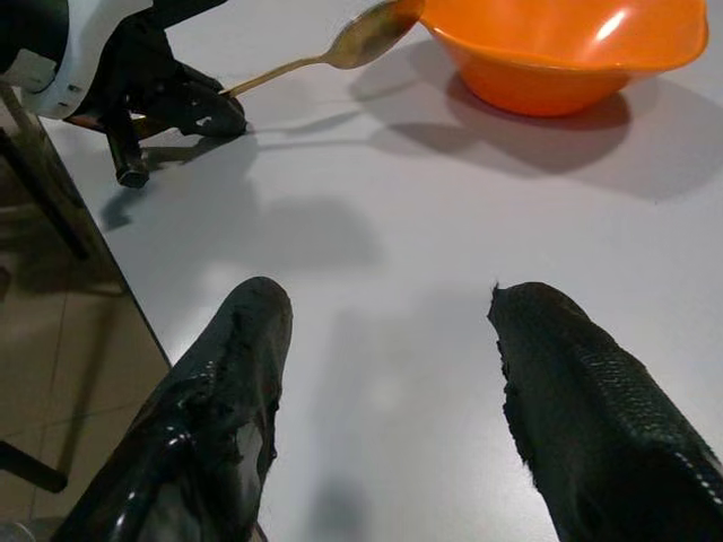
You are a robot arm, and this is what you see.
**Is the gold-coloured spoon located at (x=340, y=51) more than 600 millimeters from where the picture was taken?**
Nope.

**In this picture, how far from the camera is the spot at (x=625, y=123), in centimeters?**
Around 30.2 centimeters.

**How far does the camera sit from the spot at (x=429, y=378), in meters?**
Around 0.182 meters.

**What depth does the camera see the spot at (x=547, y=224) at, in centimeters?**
Around 23.9 centimeters.

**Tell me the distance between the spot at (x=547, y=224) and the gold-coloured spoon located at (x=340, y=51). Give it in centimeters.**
Around 15.1 centimeters.

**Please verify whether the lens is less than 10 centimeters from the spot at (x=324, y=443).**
Nope.

